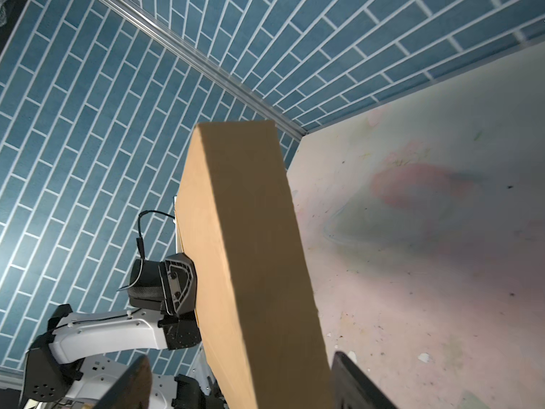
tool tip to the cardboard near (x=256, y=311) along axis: 0.021 metres
